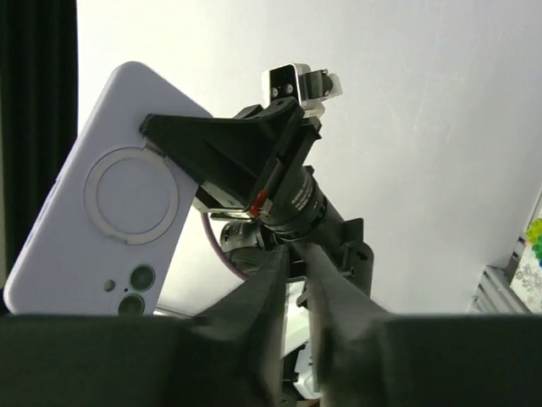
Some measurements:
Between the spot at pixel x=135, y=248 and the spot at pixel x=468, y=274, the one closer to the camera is the spot at pixel x=135, y=248.
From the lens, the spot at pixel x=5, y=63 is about 184 centimeters away.
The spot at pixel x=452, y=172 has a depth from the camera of 67 centimeters.
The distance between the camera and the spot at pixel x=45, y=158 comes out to 221 centimeters.
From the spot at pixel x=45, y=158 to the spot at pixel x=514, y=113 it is 235 centimeters.
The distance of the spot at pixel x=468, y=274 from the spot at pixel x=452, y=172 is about 21 centimeters.
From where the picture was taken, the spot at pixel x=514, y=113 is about 62 centimeters away.
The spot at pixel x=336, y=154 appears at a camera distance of 71 centimeters.
